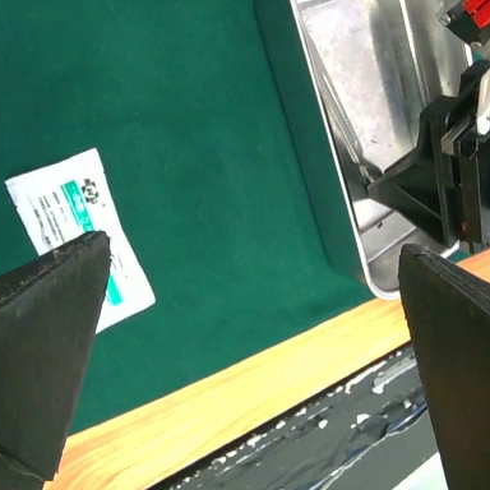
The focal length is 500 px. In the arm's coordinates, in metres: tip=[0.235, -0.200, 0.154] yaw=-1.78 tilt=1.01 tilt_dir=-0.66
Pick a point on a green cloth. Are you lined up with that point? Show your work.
Green cloth: at (31, 45)
Going straight down, the gripper lands at: (103, 218)
Error right in the image: about -0.039 m
Error up in the image: about 0.085 m
Image right, in the arm's axes = (cos(yaw), sin(yaw)) = (cos(-1.78), sin(-1.78)) = (-0.208, -0.978)
Image up, in the arm's axes = (-sin(yaw), cos(yaw)) = (0.978, -0.208)
Move = error right * image right + error up * image up = -0.039 * (-0.208, -0.978) + 0.085 * (0.978, -0.208) = (0.091, 0.020) m
Target = tip + move = (0.235, -0.200) + (0.091, 0.020) = (0.326, -0.180) m
Length of the move = sqrt(0.091^2 + 0.020^2) = 0.093 m
Lined up (within 0.02 m)? 0.093 >= 0.02, so no
